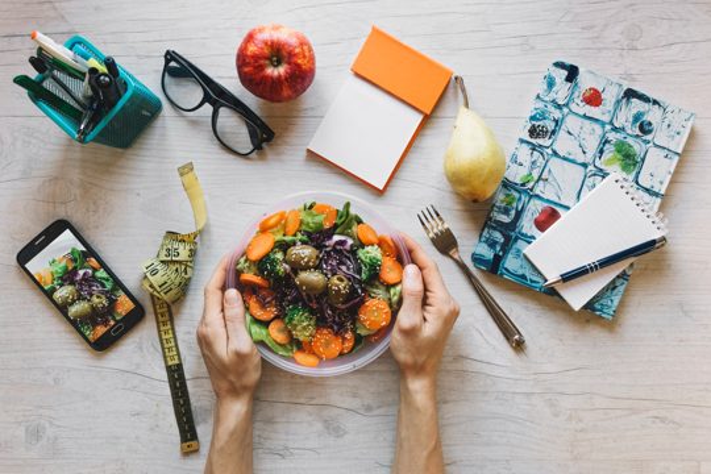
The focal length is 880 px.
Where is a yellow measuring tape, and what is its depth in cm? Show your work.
Pixel: (169, 292)
Edges: (182, 166), (182, 450)
Apparent size = 450 - 166 = 284 px
Actual size ≈ 31.9 cm
Distance from the camera = focal length · actual size / apparent size = 880 · 31.9 / 284 = 98.8 cm
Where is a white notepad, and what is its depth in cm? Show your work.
Pixel: (594, 238)
Edges: (547, 278), (637, 199)
Apparent size = √((637 - 547)² + (278 - 199)²) = 120 px
Actual size ≈ 13.2 cm
Distance from the camera = focal length · actual size / apparent size = 880 · 13.2 / 120 = 96.8 cm
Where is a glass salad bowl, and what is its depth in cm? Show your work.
Pixel: (366, 345)
Edges: (317, 191), (333, 374)
Apparent size = √((333 - 317)² + (374 - 191)²) = 184 px
Actual size ≈ 20.2 cm
Distance from the camera = focal length · actual size / apparent size = 880 · 20.2 / 184 = 96.6 cm
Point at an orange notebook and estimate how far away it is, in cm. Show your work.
Pixel: (379, 109)
Edges: (345, 170), (412, 49)
Apparent size = √((412 - 345)² + (170 - 49)²) = 138 px
Actual size ≈ 15.5 cm
Distance from the camera = focal length · actual size / apparent size = 880 · 15.5 / 138 = 98.8 cm
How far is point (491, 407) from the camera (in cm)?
99.5
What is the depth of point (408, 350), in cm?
94.5
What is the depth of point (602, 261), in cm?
95.5
